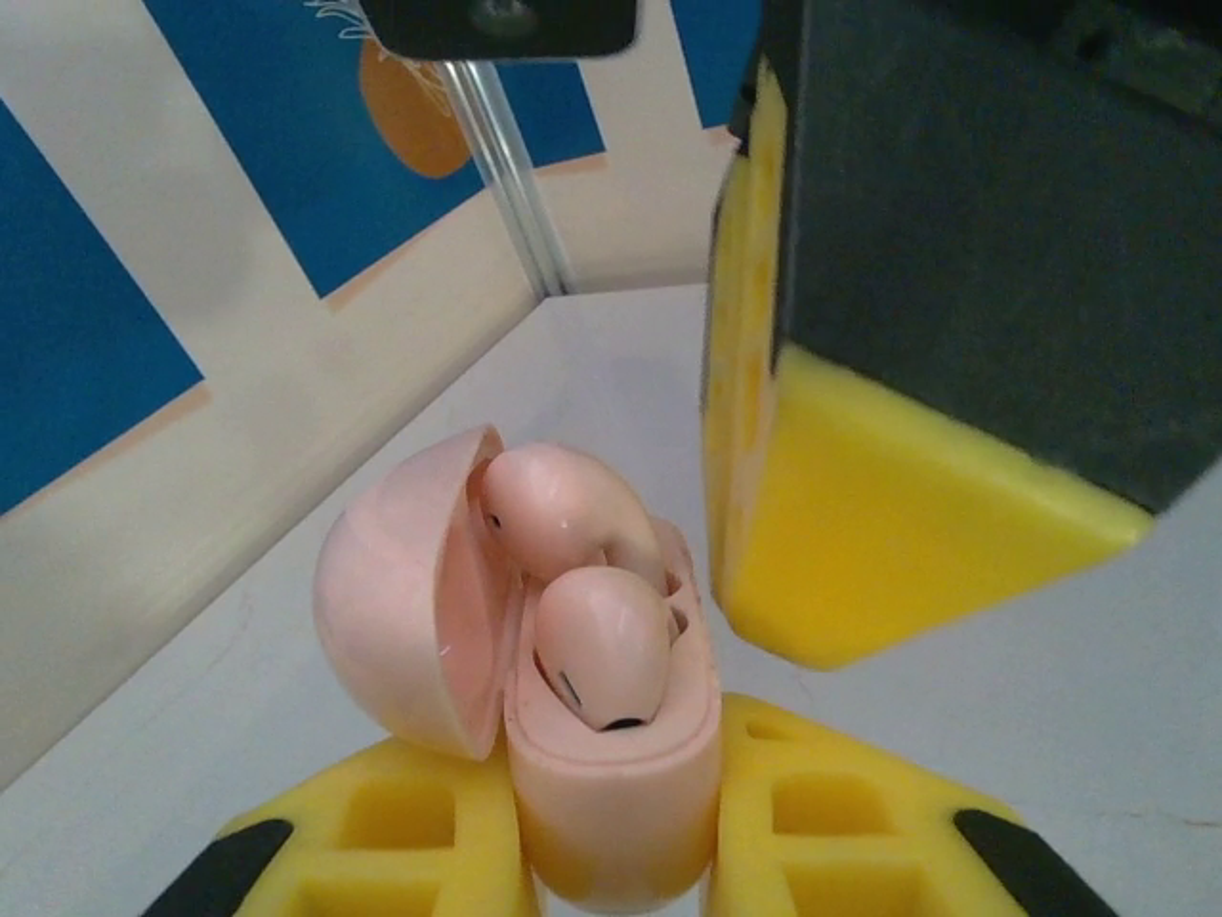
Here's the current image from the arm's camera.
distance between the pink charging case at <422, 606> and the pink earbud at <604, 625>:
1.6 centimeters
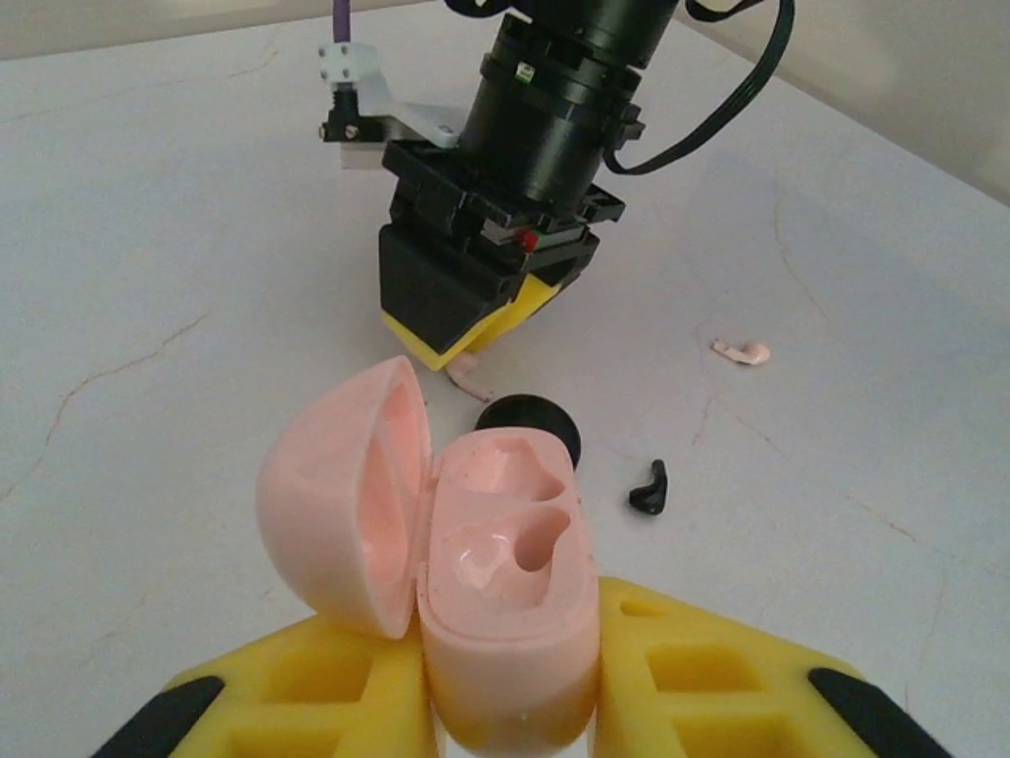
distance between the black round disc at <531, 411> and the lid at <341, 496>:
22.4 centimeters
